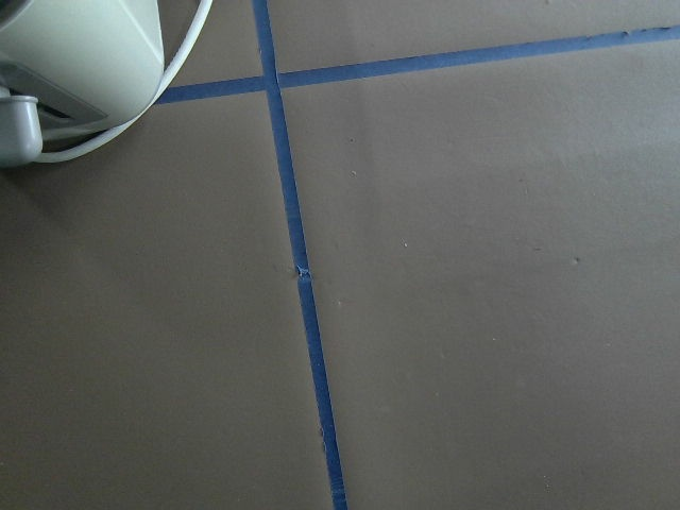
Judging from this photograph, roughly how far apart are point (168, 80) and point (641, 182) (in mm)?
349

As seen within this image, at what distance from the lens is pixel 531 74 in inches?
14.10

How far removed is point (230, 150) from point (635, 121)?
0.300 meters

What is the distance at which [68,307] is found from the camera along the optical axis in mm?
332

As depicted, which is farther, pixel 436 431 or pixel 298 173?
pixel 436 431

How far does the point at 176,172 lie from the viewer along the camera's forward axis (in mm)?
335

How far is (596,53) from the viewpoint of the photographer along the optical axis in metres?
0.363

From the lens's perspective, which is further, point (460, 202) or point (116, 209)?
point (460, 202)

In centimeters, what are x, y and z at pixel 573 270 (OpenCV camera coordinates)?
(17.5, 0.9, 37.2)

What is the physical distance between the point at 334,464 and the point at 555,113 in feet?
0.996

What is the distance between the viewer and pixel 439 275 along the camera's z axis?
360mm

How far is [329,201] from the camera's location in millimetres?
348

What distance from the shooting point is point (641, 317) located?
0.380 m

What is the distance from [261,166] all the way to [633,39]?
0.953ft

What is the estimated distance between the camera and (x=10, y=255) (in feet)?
1.068

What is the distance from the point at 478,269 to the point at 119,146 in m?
0.264

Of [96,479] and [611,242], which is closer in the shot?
[96,479]

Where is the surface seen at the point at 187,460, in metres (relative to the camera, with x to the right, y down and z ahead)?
(-0.108, 0.142, 0.347)

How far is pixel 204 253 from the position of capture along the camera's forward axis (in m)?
0.340

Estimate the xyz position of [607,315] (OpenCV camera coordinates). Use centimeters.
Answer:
(20.3, 4.4, 37.7)

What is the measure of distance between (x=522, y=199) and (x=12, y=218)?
0.352m
